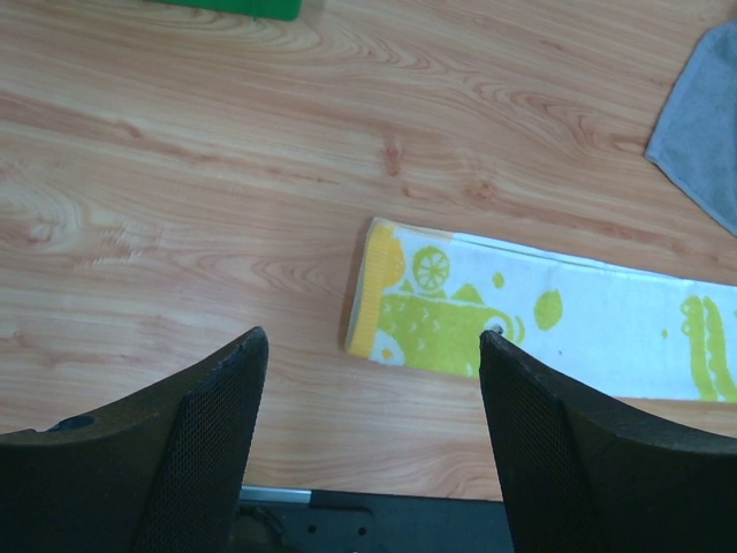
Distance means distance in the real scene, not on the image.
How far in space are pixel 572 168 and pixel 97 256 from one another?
16.82 inches

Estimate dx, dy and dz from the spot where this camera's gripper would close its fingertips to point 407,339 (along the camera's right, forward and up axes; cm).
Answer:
(2.7, 23.3, -3.0)

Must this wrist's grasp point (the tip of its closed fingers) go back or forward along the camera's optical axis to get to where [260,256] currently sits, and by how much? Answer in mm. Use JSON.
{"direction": "forward", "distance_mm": 213}

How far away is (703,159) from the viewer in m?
0.474

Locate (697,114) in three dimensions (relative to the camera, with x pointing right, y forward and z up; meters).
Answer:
(0.347, 0.480, 0.179)

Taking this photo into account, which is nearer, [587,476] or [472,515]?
[587,476]

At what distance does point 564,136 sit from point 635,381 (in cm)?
25.0

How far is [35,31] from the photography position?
0.338 metres

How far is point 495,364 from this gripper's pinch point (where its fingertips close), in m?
0.041

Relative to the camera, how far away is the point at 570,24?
456 mm

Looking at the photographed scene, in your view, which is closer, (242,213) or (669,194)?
(242,213)

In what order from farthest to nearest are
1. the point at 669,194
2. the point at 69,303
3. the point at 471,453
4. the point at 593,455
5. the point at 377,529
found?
the point at 669,194, the point at 471,453, the point at 377,529, the point at 69,303, the point at 593,455

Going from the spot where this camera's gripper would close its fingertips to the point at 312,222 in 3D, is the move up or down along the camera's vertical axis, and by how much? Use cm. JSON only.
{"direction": "up", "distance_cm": 6.8}

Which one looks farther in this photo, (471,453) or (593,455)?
(471,453)

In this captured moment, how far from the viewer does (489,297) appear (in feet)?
1.332

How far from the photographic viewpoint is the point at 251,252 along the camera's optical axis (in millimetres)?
361

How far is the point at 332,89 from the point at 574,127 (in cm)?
24.3

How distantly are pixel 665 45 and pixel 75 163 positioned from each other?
58.6 centimetres

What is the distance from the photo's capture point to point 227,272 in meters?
0.355

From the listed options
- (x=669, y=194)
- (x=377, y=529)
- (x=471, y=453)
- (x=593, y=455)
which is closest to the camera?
(x=593, y=455)

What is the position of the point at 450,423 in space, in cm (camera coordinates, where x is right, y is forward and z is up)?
(6.4, 38.7, -12.4)

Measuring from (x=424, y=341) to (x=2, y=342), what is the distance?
1.030 ft

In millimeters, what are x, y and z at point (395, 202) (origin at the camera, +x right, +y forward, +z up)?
(17, 394, 68)

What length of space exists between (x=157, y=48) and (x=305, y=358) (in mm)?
277

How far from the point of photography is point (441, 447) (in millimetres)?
384

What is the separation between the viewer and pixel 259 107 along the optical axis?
0.373 meters

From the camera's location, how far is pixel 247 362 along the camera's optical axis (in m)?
0.125
